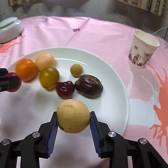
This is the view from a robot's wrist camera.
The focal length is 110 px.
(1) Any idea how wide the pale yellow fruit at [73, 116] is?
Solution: Approximately 1.3 inches.
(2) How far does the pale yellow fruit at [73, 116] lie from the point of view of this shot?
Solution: Approximately 3.9 inches.
